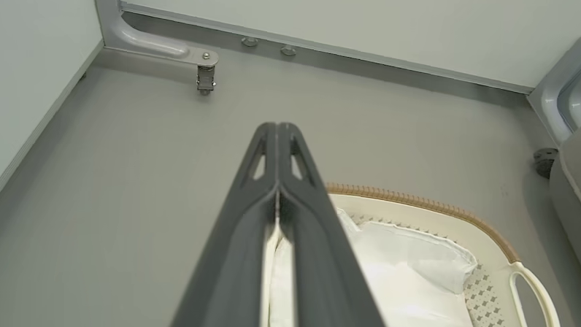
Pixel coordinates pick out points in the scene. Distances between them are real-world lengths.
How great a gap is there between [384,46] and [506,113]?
14.13 inches

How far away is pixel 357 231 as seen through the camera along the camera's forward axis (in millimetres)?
482

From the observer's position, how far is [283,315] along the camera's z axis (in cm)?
41.4

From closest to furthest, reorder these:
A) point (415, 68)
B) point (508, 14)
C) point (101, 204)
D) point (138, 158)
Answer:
point (101, 204), point (138, 158), point (508, 14), point (415, 68)

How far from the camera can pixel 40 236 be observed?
0.482 meters

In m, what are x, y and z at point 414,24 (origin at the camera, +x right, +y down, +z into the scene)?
(0.252, -0.280, 0.701)

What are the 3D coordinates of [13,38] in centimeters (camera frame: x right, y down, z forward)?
(-32.5, -14.5, 37.7)

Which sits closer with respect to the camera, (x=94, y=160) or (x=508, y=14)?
(x=94, y=160)

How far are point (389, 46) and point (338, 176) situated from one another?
31.1 cm

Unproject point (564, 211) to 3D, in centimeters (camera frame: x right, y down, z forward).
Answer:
(46.2, 7.9, 63.2)

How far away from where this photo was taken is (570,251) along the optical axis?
669 millimetres

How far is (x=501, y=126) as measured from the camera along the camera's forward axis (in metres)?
0.834

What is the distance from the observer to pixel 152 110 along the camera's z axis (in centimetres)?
64.4

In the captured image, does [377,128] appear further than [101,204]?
Yes

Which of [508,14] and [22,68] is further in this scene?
[508,14]

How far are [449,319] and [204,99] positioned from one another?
0.529 meters

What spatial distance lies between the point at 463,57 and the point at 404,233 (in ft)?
1.521

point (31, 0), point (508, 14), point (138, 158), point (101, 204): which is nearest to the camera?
point (31, 0)

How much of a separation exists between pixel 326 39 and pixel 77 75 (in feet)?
1.583

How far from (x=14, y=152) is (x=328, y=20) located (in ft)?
1.907

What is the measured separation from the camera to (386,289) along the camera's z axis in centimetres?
49.6

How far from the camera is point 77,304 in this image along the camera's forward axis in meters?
0.451

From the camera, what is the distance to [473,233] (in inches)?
18.72
